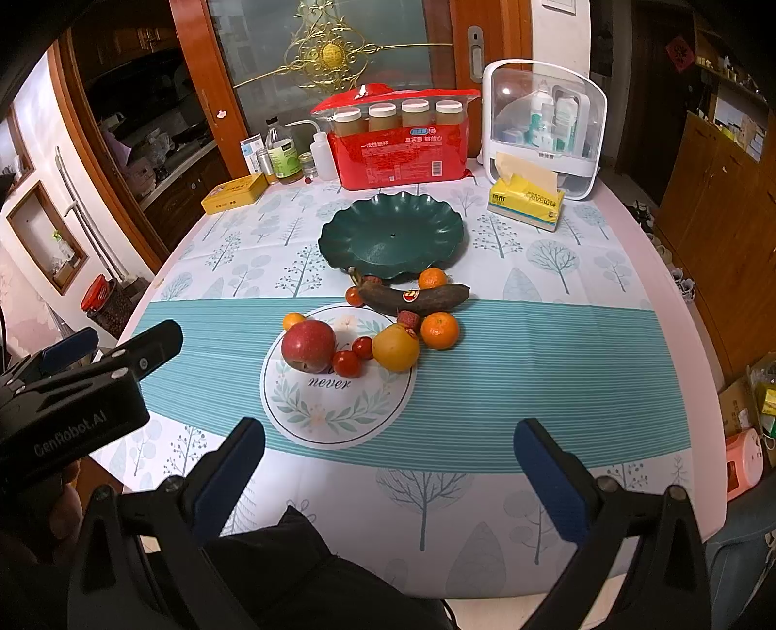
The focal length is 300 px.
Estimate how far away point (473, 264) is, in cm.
43.2
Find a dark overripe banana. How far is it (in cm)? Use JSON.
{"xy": [416, 297], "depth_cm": 36.4}
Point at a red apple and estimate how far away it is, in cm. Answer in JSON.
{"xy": [308, 345], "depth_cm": 31.6}
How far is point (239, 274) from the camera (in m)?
0.496
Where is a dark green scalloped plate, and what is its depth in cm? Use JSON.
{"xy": [393, 235], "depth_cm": 48.4}
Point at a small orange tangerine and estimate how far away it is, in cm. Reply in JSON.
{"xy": [439, 330], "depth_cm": 33.4}
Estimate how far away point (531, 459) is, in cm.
9.2
